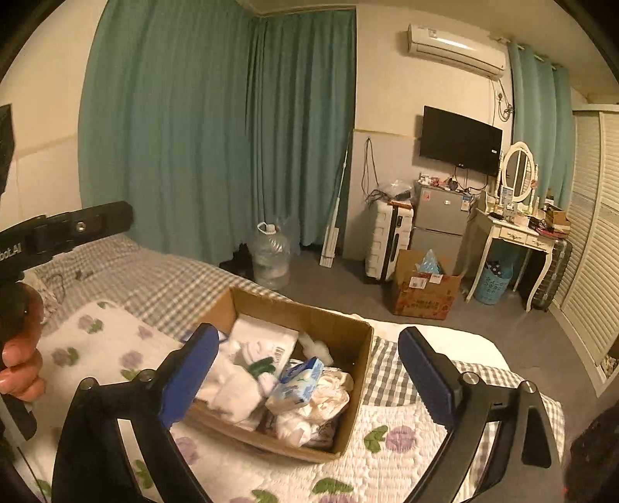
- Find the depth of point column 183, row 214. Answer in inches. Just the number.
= 52.4
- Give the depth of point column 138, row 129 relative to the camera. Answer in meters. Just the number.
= 0.842
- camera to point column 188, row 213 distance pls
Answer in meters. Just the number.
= 1.384
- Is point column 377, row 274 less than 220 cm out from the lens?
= Yes
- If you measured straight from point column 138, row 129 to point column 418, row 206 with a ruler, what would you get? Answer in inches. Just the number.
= 68.8
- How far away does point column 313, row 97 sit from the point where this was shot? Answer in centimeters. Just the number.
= 166.5
